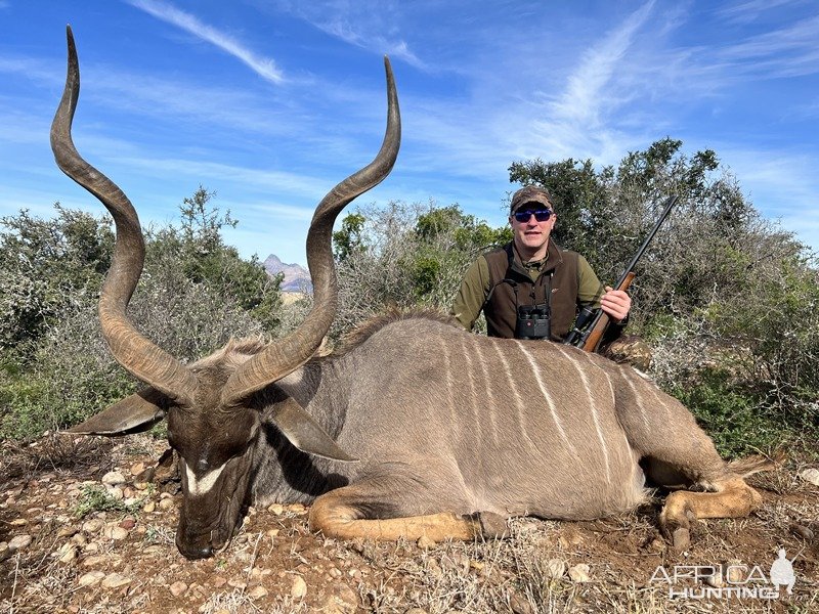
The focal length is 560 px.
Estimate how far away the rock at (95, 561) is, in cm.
231.3
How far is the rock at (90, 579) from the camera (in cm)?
217.4
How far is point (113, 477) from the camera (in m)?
3.12
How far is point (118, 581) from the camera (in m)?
2.16
